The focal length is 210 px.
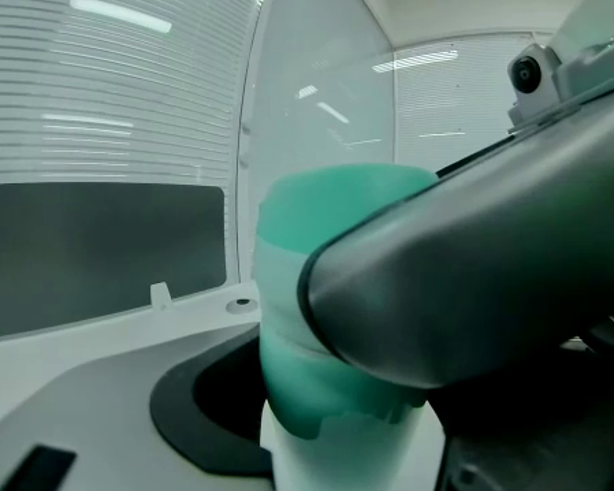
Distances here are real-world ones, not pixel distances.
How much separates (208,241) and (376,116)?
48.61 inches

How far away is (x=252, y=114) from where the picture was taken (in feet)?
1.712

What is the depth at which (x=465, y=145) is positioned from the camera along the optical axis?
3.463 feet

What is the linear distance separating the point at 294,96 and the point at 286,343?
77.6 cm

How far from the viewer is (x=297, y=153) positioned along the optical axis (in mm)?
684

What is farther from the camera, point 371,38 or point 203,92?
point 371,38

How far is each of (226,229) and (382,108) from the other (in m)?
1.310

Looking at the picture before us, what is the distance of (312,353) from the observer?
7.3 centimetres

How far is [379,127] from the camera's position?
1159 mm

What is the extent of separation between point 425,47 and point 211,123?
180.9 cm

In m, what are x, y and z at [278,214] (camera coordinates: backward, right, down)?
(-0.069, -0.010, -0.010)

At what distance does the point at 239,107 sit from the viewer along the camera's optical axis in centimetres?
49.2

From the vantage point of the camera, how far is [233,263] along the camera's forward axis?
21.94 inches

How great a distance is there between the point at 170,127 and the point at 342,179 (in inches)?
20.04

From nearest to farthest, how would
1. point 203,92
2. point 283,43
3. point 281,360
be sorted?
point 281,360, point 203,92, point 283,43

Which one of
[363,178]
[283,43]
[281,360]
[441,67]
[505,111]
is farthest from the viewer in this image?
[441,67]

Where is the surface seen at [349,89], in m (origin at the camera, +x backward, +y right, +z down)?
(-0.853, 0.185, -0.783)

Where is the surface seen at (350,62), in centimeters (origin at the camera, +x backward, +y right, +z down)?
(-82.2, 18.9, -95.6)

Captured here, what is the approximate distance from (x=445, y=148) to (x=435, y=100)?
39.2 centimetres

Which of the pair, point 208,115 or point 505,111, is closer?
point 208,115

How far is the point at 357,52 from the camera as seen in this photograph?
2.810ft

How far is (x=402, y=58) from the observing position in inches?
46.31

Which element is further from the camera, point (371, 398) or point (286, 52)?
point (286, 52)
